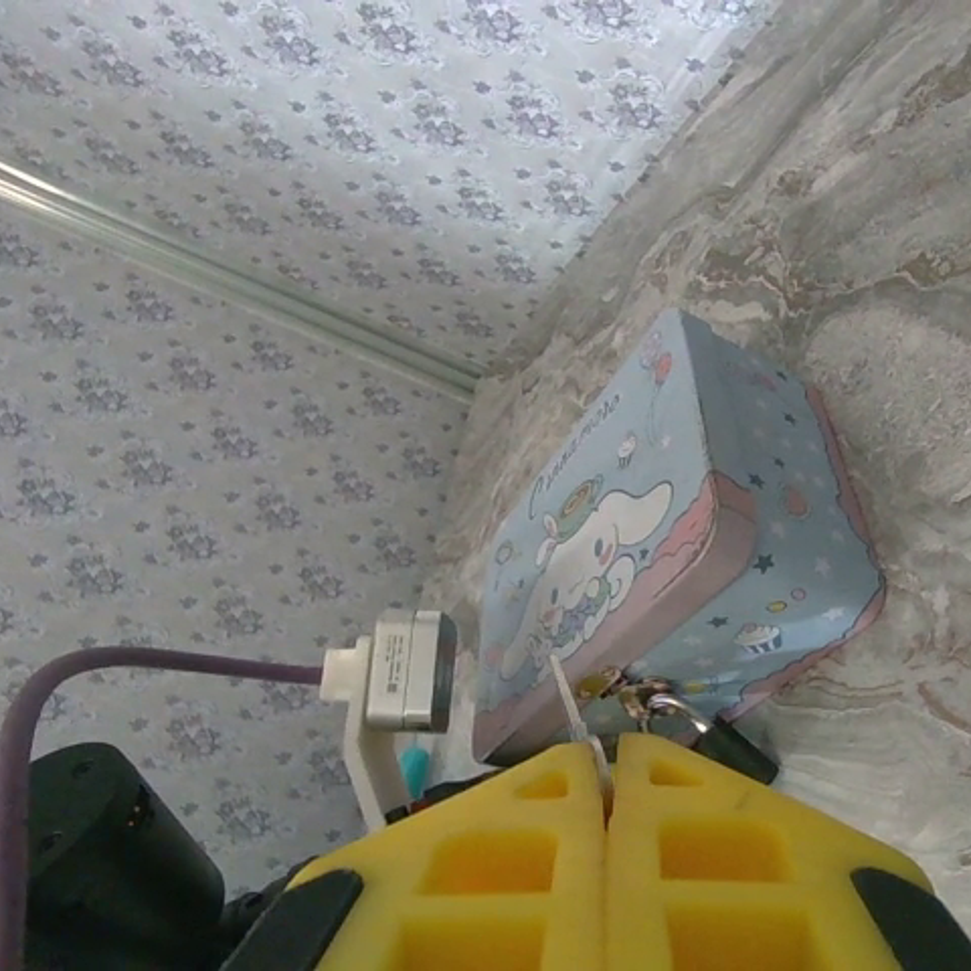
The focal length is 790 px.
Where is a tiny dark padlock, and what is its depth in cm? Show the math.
Position in the image: (723, 743)
Opposite edges: (646, 704), (778, 770)
Span in pixels = √((778 − 646)² + (770 − 704)²) = 148 px
True span ≈ 5.2 cm
Depth = focal length × true span ÷ span in pixels = 790 × 5.2 ÷ 148 = 27.8 cm
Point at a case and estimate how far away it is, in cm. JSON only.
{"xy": [686, 547], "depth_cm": 23.6}
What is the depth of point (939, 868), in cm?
21.3
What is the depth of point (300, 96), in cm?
67.4
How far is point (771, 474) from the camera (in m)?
0.26
